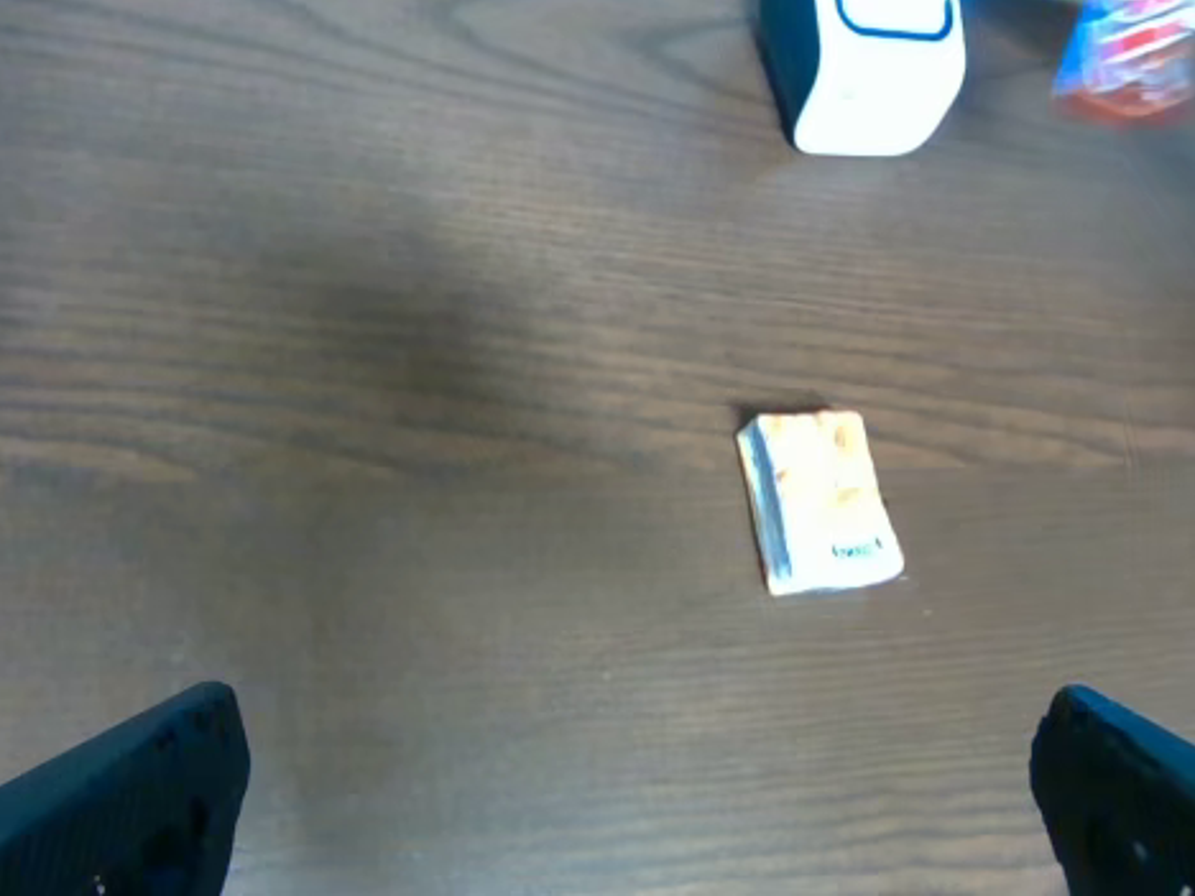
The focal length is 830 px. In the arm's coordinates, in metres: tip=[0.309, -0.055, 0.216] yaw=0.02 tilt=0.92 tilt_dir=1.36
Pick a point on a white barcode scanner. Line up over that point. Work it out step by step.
White barcode scanner: at (864, 31)
Going straight down, the gripper lands at: (447, 788)
Offset right in the image: about 0.160 m
Offset up in the image: about 0.344 m
Image right, in the arm's axes = (cos(yaw), sin(yaw)) = (cos(0.02), sin(0.02)) = (1.000, 0.020)
Image up, in the arm's axes = (-sin(yaw), cos(yaw)) = (-0.020, 1.000)
Move = offset right * image right + offset up * image up = 0.160 * (1.000, 0.020) + 0.344 * (-0.020, 1.000) = (0.153, 0.347) m
Target = tip + move = (0.309, -0.055) + (0.153, 0.347) = (0.462, 0.292) m
Distance to move = sqrt(0.153^2 + 0.347^2) = 0.379 m
Lined up already (within 0.02 m)? 0.379 >= 0.02, so no
